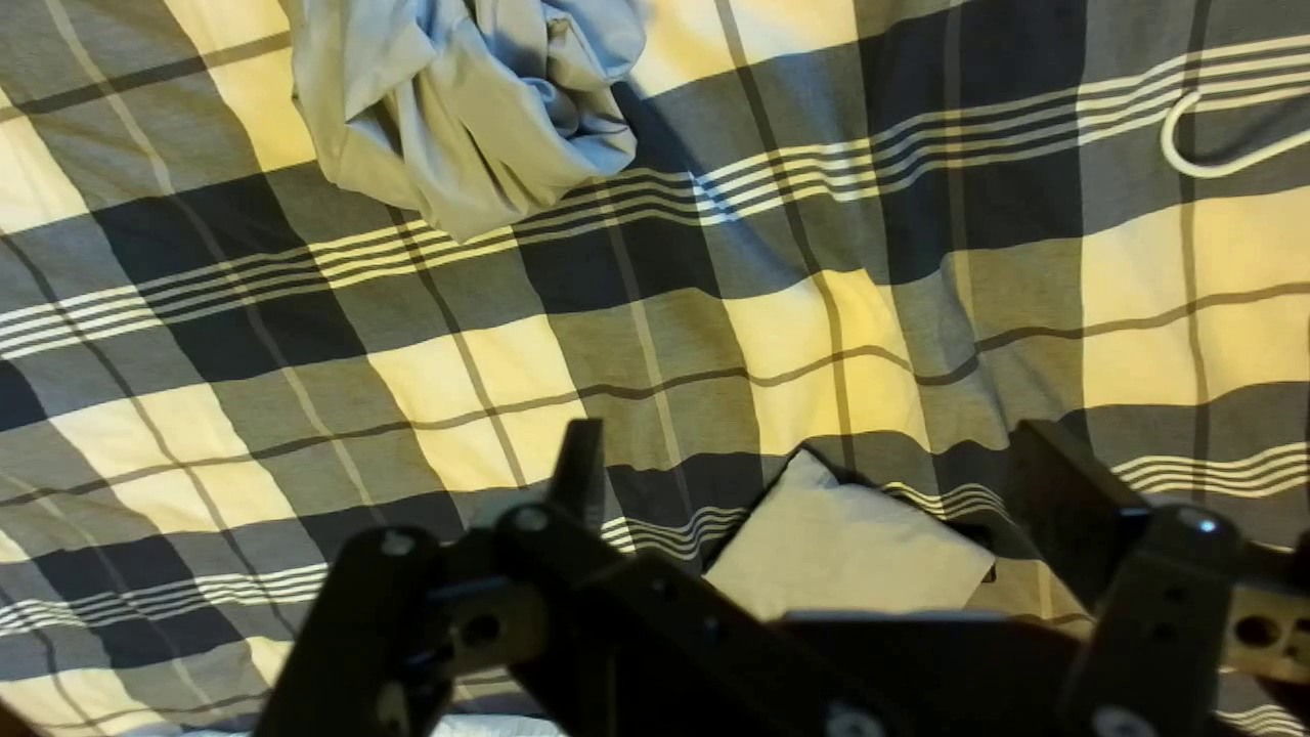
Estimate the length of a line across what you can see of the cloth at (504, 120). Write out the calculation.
Real span ≈ 19.5 cm
Opposite edges: (305, 120), (623, 120)
Span in pixels = 623 - 305 = 318 px
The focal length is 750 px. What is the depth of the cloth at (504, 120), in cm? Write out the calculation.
Depth = focal length * real span / span in pixels = 750 * 19.5 / 318 = 46.0 cm
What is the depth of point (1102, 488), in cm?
12.7
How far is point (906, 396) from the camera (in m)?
0.598
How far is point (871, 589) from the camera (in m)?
0.681
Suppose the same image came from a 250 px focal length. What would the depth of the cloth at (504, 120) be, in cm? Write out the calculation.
Depth = focal length * real span / span in pixels = 250 * 19.5 / 318 = 15.3 cm
